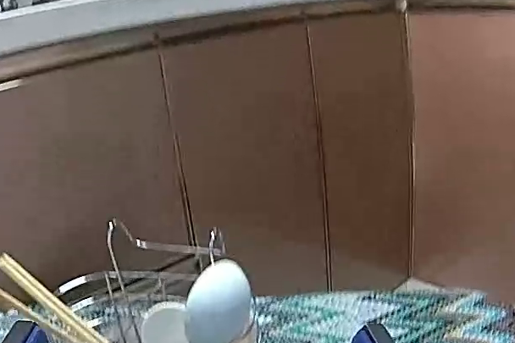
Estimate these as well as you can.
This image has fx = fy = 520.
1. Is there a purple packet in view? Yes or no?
no
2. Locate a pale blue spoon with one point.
219,304
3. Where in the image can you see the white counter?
103,24
